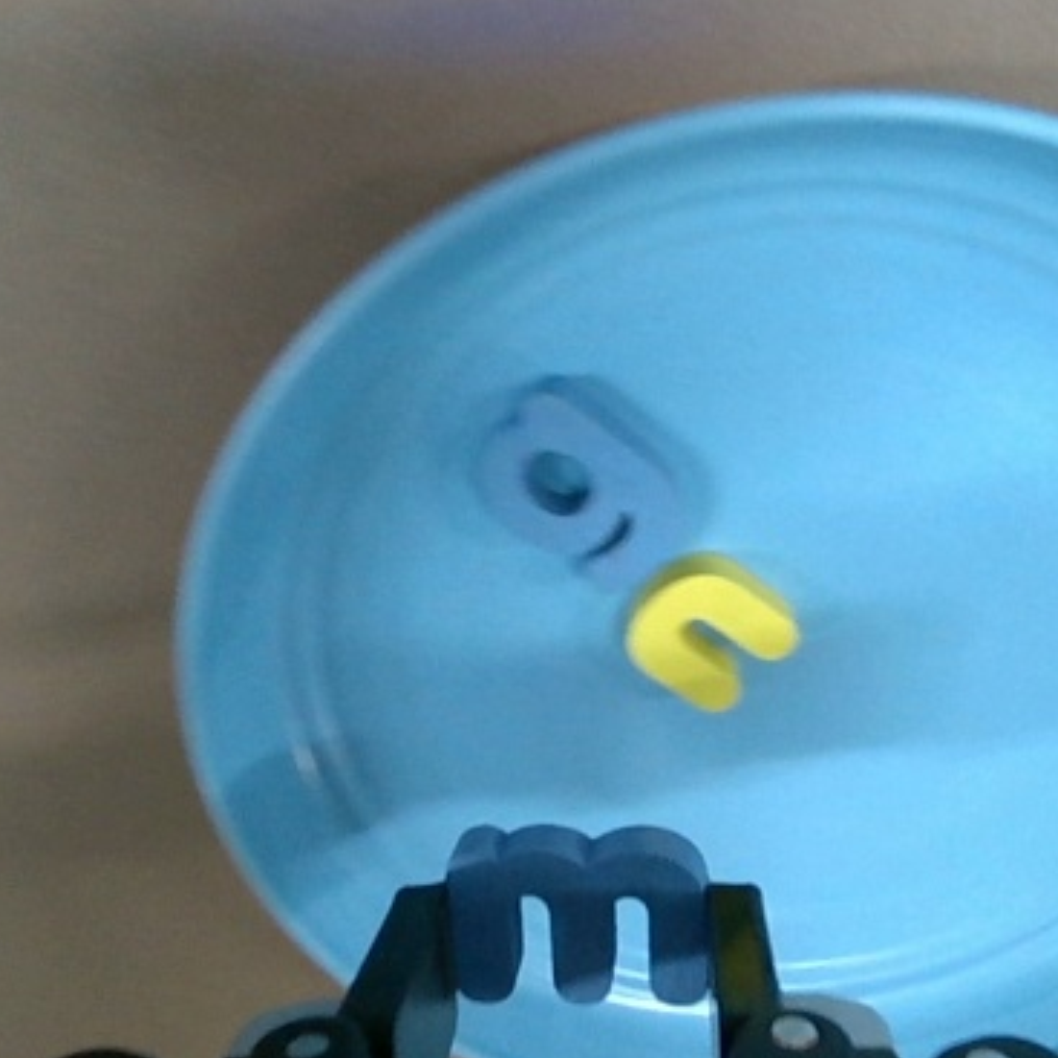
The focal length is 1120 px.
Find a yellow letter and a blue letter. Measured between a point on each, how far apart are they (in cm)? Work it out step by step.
Yellow letter: at (707, 632), depth ≈ 19.2 cm
Blue letter: at (575, 479), depth ≈ 17.8 cm
Offset across the image ≈ 3.4 cm
Depth offset = 19.2 − 17.8 = 1.4 cm
Distance = √(offset across the image² + depth offset²) = √(3.4² + 1.4²) = 3.7 cm
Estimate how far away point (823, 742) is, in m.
0.205
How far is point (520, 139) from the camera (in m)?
0.158
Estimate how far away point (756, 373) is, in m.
0.171
